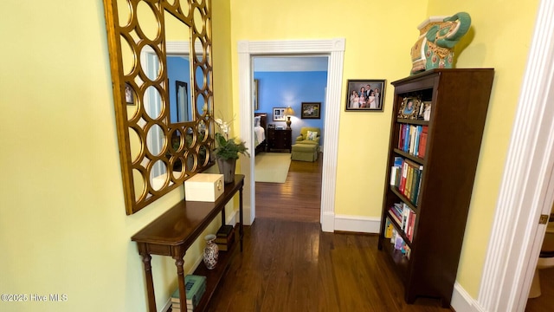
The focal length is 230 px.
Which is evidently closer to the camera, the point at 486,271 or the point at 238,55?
the point at 486,271

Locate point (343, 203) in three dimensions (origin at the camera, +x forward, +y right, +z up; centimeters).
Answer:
(269, 79, -56)

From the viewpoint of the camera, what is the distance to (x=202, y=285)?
1.60 meters

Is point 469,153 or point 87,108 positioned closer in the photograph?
point 87,108

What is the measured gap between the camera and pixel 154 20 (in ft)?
4.19

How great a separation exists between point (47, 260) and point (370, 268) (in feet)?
7.32

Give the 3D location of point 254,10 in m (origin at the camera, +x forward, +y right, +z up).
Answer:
(2.40, -0.24, 1.54)

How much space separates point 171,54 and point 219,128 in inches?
36.5

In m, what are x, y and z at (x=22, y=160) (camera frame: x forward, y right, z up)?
(0.71, -0.79, -0.01)

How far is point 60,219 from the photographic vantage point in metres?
0.83

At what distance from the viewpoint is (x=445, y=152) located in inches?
58.4

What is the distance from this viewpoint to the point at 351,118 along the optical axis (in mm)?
2496

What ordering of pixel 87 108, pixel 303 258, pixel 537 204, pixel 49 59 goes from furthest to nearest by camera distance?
pixel 303 258 > pixel 537 204 > pixel 87 108 > pixel 49 59

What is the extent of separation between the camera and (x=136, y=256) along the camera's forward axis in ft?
3.92

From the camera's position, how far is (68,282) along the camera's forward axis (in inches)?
34.3

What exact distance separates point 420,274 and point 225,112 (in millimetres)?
2236

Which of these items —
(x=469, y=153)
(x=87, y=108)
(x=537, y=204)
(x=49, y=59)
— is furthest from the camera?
(x=469, y=153)

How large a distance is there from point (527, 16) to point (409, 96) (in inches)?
35.4

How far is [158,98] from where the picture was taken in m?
1.33

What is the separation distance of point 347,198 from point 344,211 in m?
0.17

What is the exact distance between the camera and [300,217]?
3039mm

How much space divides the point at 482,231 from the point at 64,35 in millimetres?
2376

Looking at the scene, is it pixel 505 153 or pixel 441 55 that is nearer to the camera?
pixel 505 153
